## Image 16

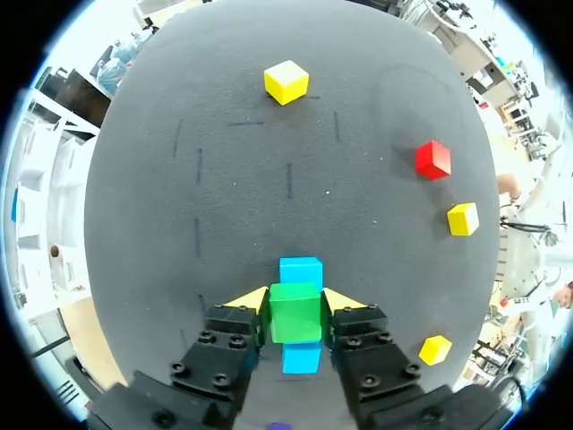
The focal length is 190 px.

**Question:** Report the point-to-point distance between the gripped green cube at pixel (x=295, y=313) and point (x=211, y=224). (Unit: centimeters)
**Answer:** Roughly 10 centimeters.

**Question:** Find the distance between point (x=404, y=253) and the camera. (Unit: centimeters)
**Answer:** Roughly 17 centimeters.

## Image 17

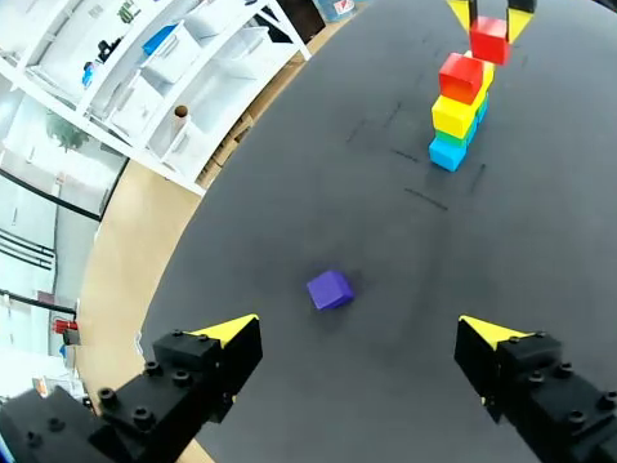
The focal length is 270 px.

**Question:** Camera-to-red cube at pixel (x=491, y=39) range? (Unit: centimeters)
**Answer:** Roughly 13 centimeters.

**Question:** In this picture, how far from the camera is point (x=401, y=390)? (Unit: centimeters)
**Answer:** Roughly 23 centimeters.

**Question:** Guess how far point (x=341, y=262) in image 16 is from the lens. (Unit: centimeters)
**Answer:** Roughly 16 centimeters.

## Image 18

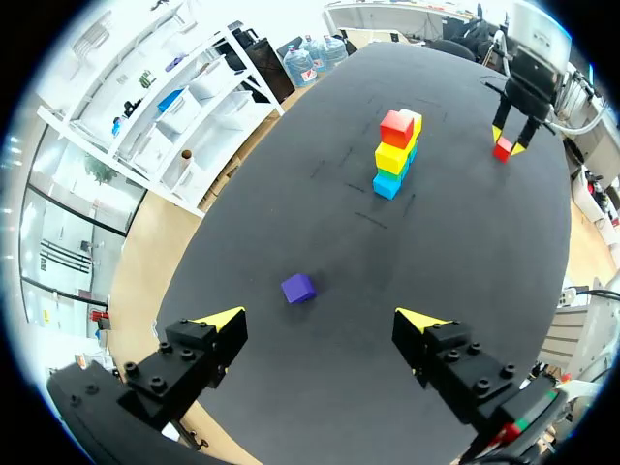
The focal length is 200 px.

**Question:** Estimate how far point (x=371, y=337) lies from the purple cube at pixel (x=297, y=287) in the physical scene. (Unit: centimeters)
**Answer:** Roughly 12 centimeters.

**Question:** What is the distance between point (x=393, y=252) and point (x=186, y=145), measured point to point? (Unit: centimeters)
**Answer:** Roughly 198 centimeters.

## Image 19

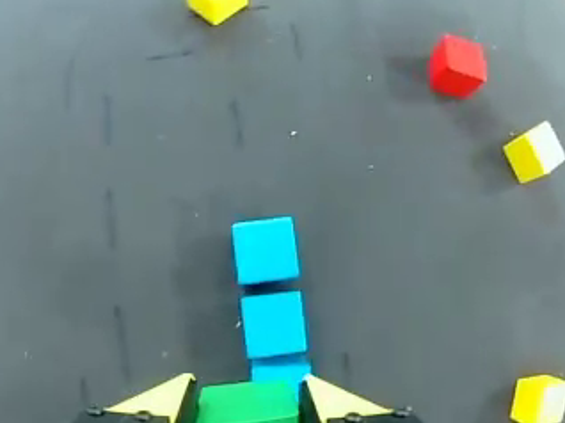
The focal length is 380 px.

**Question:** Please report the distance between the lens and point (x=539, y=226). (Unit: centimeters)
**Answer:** Roughly 23 centimeters.

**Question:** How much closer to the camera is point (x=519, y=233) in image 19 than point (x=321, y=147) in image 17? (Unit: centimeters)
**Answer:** 12 centimeters.

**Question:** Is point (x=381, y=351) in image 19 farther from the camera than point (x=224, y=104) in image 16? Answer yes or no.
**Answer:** Yes.

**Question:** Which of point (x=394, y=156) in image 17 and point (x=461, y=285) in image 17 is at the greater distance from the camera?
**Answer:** Point (x=394, y=156) in image 17.

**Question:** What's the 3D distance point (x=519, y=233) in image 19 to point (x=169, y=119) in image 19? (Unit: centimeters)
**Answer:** Roughly 25 centimeters.

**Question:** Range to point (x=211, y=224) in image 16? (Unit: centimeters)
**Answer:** Roughly 15 centimeters.

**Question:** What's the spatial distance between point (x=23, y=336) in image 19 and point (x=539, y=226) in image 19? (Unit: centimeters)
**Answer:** Roughly 37 centimeters.

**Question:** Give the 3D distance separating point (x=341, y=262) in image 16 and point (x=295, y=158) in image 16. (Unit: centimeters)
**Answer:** Roughly 10 centimeters.

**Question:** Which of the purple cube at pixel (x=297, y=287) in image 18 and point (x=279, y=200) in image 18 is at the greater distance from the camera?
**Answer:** Point (x=279, y=200) in image 18.

